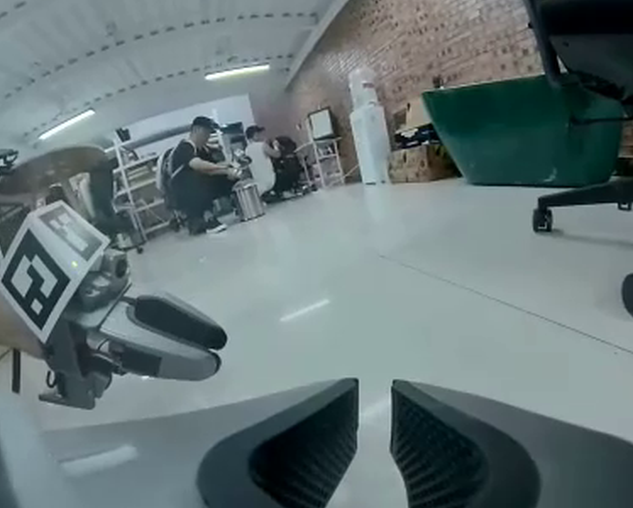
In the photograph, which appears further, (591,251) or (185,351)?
(591,251)

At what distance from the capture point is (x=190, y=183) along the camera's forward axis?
93.62 inches

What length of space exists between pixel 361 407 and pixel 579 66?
0.646 meters

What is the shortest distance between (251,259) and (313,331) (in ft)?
2.139

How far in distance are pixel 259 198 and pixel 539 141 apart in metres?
2.253

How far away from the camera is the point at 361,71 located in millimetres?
2437

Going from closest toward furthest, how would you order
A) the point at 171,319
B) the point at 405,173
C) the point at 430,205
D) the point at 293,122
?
the point at 171,319 < the point at 430,205 < the point at 405,173 < the point at 293,122

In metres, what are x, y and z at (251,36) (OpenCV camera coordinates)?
(-1.288, -3.678, 3.725)

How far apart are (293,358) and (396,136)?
7.466ft

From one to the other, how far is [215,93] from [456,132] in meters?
5.388

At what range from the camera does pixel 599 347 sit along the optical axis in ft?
0.571

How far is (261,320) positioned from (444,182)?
1741mm

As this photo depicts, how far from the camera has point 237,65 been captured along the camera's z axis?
14.928 feet

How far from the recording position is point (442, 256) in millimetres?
548

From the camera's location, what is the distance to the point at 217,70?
4.538 m

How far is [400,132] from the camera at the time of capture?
82.19 inches

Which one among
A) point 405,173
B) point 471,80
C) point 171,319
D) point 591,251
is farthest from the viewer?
point 405,173

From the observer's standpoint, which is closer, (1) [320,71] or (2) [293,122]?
(1) [320,71]

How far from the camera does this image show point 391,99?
2.534 m

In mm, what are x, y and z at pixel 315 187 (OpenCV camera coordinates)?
(-33, -1116, 4273)

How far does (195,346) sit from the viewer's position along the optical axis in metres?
0.212

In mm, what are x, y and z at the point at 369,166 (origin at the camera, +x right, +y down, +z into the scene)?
(563, -971, 2715)

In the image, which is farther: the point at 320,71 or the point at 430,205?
the point at 320,71
